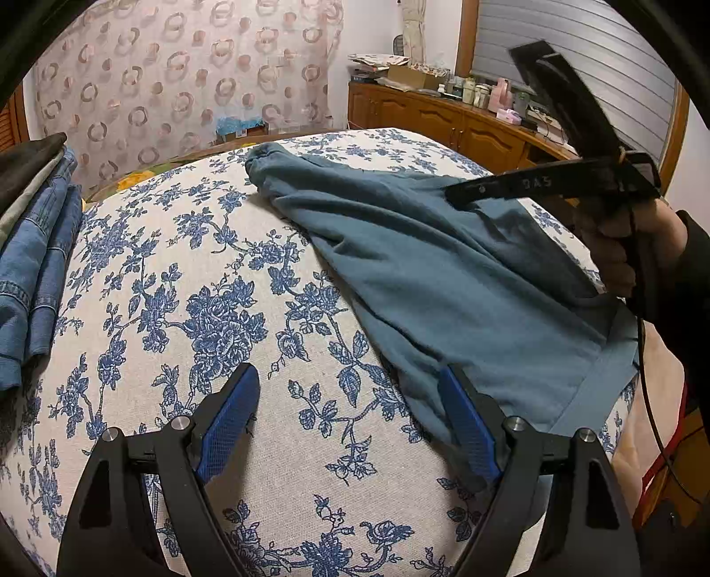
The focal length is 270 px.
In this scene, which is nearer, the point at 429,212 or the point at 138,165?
the point at 429,212

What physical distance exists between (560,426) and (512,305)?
0.085m

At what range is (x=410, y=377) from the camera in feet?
0.413

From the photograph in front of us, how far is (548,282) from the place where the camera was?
17.0 centimetres

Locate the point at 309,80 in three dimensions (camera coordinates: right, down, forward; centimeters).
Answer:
(-29.3, -167.7, 160.4)

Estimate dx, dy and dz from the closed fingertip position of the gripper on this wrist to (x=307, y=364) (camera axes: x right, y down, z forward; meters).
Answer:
(-0.020, -0.002, 0.003)

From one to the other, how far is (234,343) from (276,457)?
0.212ft

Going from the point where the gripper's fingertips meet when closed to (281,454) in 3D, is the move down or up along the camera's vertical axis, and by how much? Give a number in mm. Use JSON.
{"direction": "down", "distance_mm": 33}

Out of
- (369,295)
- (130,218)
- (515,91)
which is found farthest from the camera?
(515,91)

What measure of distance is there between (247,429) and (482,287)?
0.160m

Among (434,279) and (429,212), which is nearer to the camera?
(434,279)

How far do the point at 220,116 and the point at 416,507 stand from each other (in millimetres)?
2211

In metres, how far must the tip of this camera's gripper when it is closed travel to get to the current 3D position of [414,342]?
0.037

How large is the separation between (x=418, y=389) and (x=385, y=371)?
0.019m

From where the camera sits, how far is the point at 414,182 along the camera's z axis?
246mm

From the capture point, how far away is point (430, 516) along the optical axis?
87 millimetres

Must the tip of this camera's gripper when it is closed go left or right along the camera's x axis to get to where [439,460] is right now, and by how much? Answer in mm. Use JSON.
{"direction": "right", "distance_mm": 42}

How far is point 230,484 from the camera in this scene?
9.1cm

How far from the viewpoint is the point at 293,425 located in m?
0.113

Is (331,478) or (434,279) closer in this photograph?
(331,478)

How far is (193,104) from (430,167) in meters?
1.970

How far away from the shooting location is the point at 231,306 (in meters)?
0.153

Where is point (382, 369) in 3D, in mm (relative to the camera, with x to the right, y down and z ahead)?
(17, 35, 135)

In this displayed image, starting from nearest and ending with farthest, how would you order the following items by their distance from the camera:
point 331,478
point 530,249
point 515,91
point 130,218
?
point 331,478
point 530,249
point 130,218
point 515,91

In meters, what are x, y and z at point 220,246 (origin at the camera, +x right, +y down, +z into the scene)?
(-0.095, -0.039, 0.188)

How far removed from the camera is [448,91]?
1.387m

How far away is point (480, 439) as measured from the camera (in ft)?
0.226
